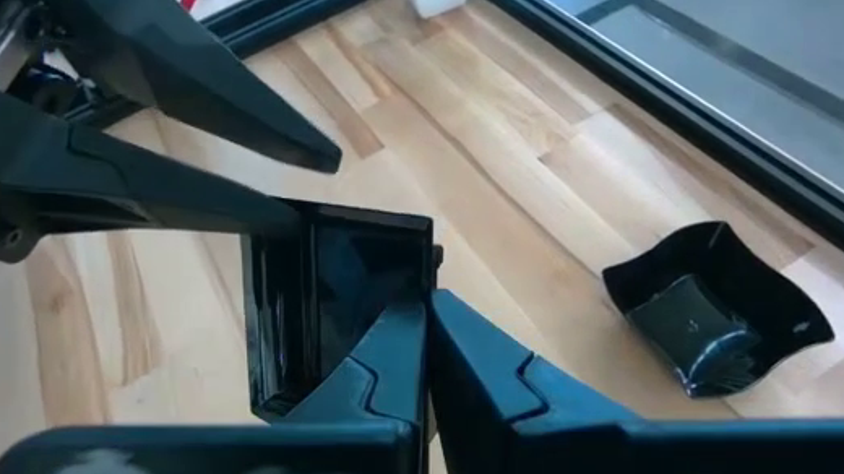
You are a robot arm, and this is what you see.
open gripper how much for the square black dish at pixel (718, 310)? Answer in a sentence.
The estimated width of the square black dish at pixel (718, 310) is 77 millimeters.
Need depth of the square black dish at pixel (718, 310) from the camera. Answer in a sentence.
The distance between the lens and the square black dish at pixel (718, 310) is 315 millimeters.
